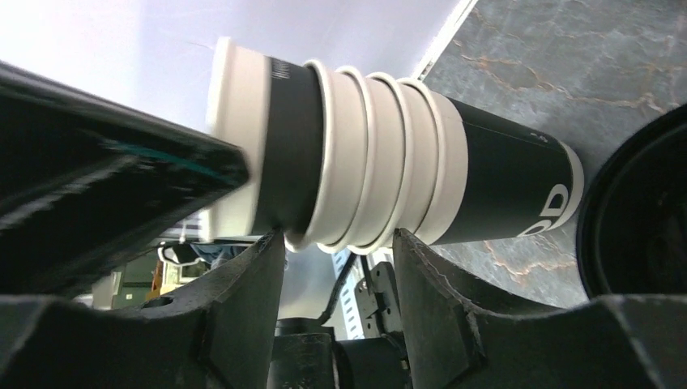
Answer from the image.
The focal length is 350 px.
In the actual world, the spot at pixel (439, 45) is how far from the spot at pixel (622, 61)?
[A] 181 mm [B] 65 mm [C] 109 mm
A
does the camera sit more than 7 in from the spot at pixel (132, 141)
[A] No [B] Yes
A
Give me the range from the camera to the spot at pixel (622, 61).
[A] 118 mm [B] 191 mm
B
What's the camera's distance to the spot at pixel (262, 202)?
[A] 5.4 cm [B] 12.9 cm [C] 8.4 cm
B
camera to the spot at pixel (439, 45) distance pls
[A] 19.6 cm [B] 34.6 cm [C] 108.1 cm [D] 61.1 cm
B
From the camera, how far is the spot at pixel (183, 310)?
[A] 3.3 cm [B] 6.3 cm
B
